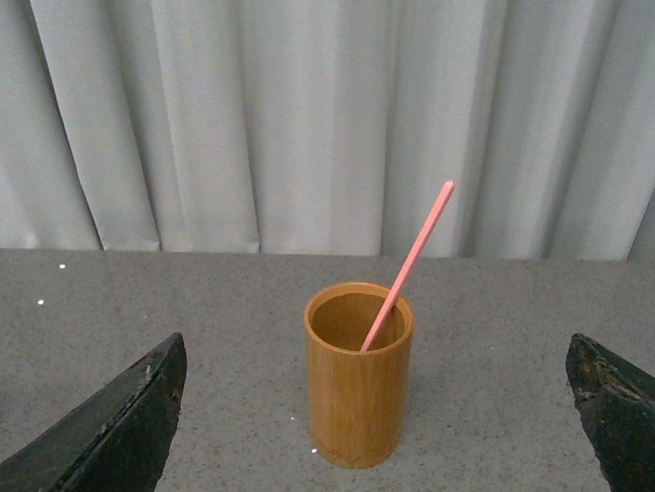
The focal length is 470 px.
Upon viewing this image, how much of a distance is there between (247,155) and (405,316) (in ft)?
1.110

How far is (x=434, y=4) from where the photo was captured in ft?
1.667

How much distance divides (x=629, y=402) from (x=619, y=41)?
1.972 ft

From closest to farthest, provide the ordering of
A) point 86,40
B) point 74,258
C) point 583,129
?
point 86,40 → point 583,129 → point 74,258

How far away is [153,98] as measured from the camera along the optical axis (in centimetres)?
56.4

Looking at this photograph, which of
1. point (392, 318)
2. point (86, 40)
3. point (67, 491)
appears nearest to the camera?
point (67, 491)

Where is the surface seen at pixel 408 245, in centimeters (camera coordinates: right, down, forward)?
(11.8, -0.1, 67.5)

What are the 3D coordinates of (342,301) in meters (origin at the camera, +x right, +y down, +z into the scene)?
(0.012, 0.045, 0.377)

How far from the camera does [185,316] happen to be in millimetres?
537

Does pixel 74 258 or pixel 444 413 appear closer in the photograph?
pixel 444 413

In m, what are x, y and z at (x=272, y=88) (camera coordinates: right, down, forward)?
(-0.067, -0.191, 0.557)

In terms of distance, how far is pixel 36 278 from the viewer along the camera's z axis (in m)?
0.601

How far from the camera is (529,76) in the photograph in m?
0.557

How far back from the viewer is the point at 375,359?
315 millimetres

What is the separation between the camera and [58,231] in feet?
2.116

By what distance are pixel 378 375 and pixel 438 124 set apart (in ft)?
1.183

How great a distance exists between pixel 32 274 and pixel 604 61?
2.517ft

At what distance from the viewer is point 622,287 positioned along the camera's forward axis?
591mm

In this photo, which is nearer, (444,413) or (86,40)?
(444,413)

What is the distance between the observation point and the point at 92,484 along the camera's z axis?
68mm

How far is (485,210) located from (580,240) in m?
0.146

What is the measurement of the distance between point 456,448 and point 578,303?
279 millimetres

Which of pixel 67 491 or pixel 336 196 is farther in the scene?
pixel 336 196
